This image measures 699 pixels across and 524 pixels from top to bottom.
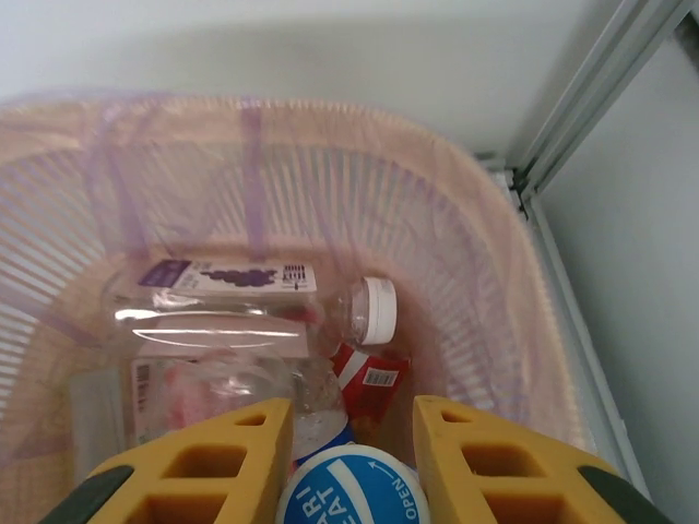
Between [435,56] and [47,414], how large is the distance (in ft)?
1.334

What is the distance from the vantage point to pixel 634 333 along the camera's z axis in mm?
509

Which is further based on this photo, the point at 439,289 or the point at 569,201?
the point at 569,201

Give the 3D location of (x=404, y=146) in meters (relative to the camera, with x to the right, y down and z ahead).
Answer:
(0.021, -0.044, 0.165)

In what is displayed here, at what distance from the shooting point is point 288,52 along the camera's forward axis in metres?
0.374

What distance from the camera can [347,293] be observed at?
263mm

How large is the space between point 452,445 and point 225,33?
369 millimetres

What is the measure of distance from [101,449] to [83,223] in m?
0.131

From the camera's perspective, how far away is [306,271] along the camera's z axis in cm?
26.3

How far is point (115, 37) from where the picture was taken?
13.06 inches

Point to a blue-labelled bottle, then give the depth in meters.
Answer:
(353, 495), 0.069 meters

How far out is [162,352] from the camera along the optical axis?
9.33 inches

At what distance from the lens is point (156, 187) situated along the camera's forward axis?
198 millimetres

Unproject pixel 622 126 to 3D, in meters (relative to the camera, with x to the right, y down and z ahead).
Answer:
(0.298, -0.149, 0.469)

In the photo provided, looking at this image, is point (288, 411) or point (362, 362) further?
point (362, 362)

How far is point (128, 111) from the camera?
0.532 ft

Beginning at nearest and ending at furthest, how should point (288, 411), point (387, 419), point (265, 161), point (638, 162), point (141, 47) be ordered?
point (288, 411)
point (265, 161)
point (387, 419)
point (141, 47)
point (638, 162)

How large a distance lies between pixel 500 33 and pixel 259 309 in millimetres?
333
